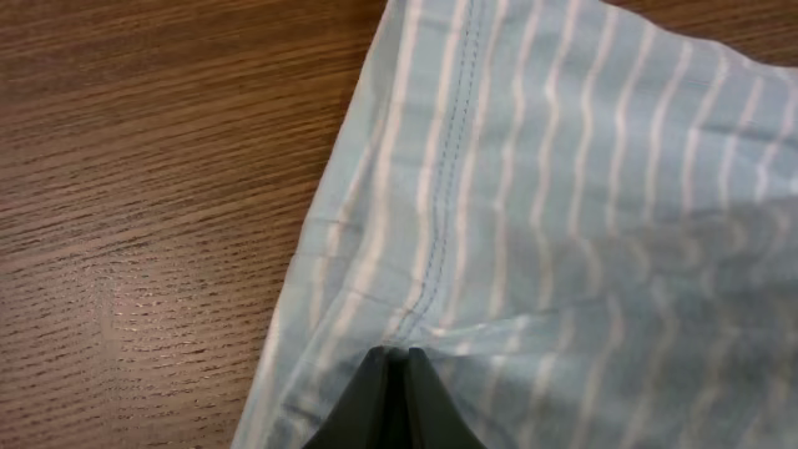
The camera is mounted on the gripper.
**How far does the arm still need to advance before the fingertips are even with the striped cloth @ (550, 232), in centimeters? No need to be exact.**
2cm

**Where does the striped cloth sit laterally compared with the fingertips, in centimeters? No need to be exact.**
right by 4cm

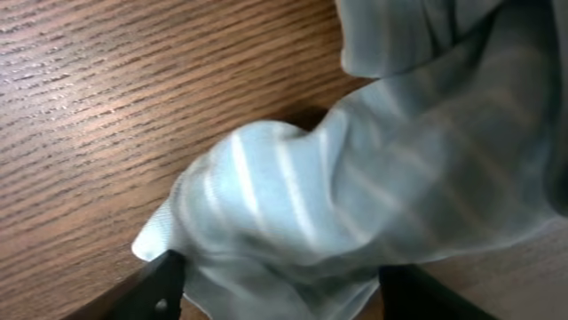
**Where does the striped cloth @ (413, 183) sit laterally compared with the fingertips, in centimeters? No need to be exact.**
right by 4cm

